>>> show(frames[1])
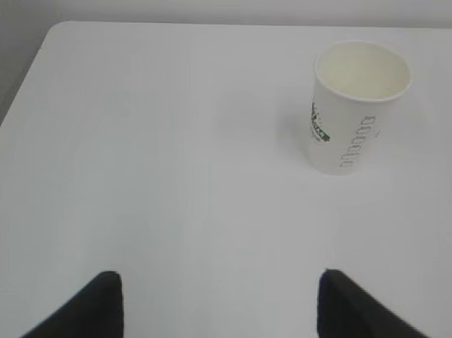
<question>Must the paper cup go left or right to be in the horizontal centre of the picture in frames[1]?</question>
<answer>left</answer>
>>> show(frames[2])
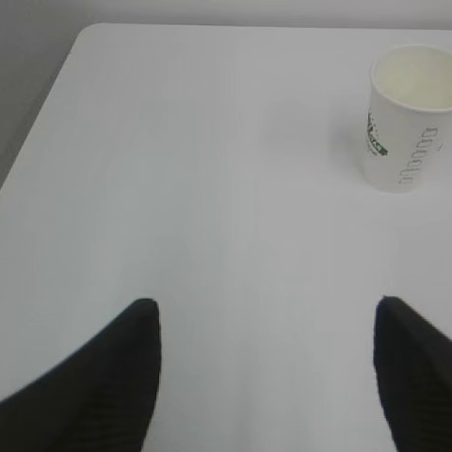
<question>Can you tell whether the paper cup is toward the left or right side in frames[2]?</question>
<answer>right</answer>
